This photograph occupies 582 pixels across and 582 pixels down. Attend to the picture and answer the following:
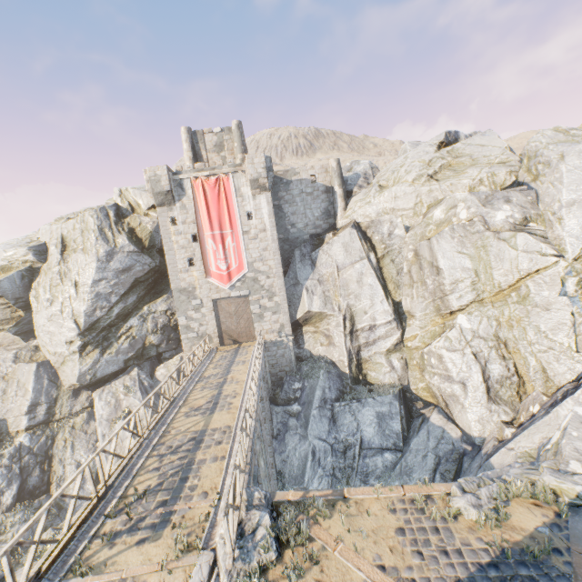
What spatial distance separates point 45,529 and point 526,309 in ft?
101

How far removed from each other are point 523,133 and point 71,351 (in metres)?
86.8

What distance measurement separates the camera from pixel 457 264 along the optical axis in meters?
17.9

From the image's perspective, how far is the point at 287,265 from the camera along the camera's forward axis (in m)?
26.8

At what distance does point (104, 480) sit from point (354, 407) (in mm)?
15048

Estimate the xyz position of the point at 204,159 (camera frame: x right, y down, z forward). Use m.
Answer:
(-8.27, -12.52, 27.72)

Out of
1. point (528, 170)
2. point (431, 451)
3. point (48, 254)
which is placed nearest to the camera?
point (431, 451)

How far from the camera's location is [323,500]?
7145 millimetres

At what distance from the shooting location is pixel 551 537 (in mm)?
5371

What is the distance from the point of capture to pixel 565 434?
24.8ft

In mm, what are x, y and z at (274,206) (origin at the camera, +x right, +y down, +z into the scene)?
(-1521, -7606, 26312)

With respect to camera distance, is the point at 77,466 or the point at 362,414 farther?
the point at 77,466

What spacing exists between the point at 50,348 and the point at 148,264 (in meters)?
10.5

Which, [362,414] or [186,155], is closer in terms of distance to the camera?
[362,414]

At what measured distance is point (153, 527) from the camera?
7.13m

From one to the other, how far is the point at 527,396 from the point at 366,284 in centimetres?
1168

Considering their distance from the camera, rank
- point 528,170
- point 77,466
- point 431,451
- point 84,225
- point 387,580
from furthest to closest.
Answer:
point 84,225, point 77,466, point 528,170, point 431,451, point 387,580

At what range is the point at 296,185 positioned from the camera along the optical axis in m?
26.3

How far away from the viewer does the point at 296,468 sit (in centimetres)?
1880

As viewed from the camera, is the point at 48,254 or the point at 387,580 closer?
the point at 387,580

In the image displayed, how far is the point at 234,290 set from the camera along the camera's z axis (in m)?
23.7

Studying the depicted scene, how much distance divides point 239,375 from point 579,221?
18.9 m

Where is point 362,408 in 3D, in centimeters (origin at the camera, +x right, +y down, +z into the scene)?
(479, 790, 1952)
